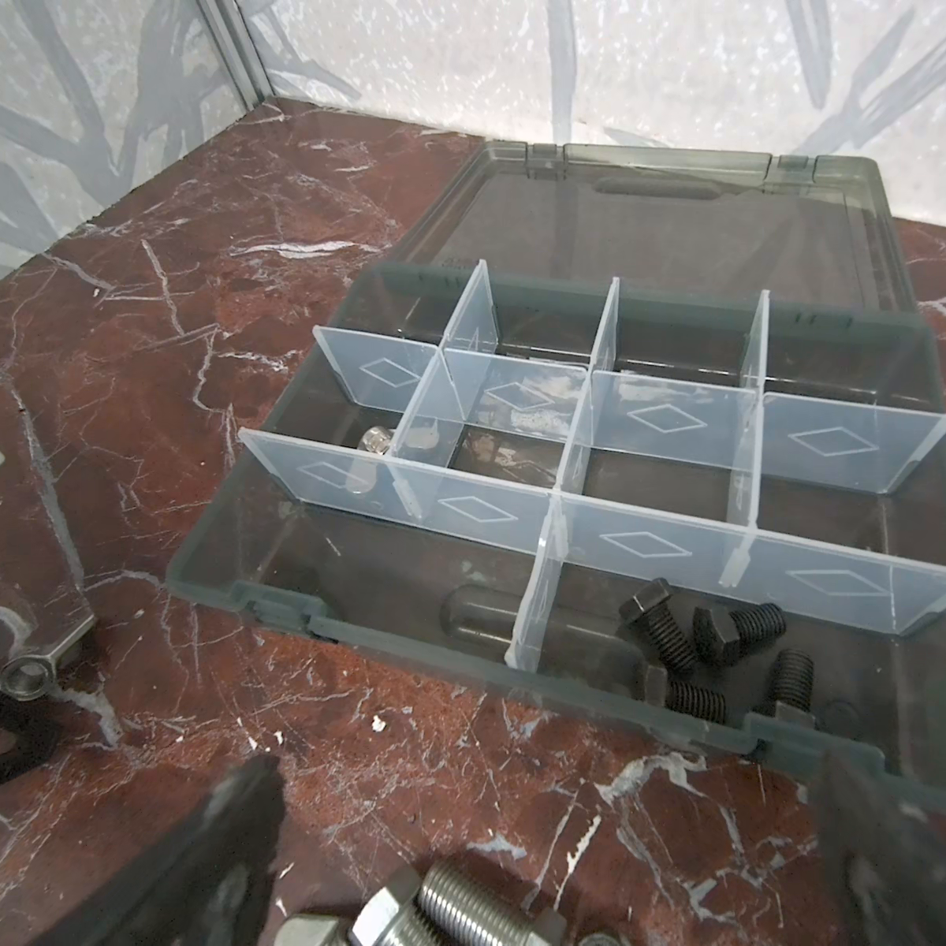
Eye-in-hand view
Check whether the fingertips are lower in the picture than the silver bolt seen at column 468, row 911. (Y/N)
N.
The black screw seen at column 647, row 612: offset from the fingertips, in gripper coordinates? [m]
right: 0.047, down: 0.063, forward: 0.115
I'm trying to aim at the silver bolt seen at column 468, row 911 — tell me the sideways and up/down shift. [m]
left: 0.022, down: 0.111
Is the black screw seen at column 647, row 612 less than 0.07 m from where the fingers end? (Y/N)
N.
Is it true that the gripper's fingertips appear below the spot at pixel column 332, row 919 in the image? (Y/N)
N.
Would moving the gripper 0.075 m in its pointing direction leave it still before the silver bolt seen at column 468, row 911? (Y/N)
N.
